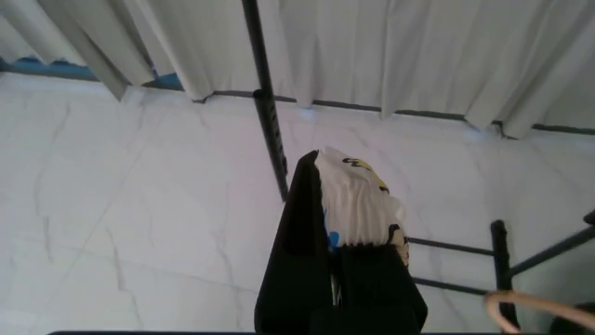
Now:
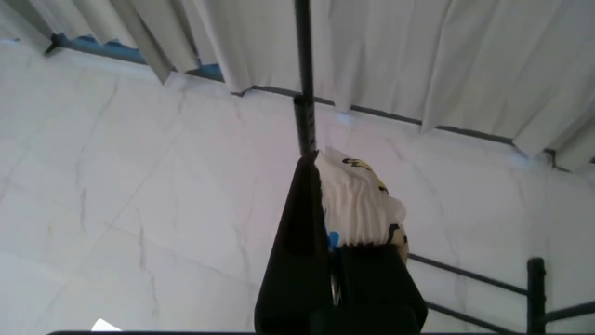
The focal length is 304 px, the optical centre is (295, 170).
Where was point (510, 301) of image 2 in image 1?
[479, 262]
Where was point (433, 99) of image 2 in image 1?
[388, 85]
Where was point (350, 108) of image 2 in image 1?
[312, 103]
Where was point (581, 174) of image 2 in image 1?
[526, 140]
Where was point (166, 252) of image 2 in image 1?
[145, 269]
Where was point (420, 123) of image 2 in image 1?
[380, 110]
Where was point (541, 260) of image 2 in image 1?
[501, 221]
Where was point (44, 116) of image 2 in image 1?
out of view
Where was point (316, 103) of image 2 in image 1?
[278, 101]
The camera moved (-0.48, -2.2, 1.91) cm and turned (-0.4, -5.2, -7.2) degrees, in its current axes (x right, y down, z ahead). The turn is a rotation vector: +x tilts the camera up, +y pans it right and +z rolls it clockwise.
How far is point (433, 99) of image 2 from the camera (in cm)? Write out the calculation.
Match in image 1: (388, 85)
Lens distortion: small
Corrected for the turn = (388, 85) rotated by (0.4, 5.2, 7.2) degrees = (430, 94)
Disparity in y = 94 − 99 = -5 px, too small to triangulate
Depth ≈ 122.4 cm
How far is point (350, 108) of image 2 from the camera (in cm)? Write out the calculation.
Match in image 1: (312, 103)
Lens distortion: small
Corrected for the turn = (312, 103) rotated by (0.4, 5.2, 7.2) degrees = (348, 104)
Disparity in y = 104 − 108 = -4 px, too small to triangulate
Depth ≈ 147.3 cm
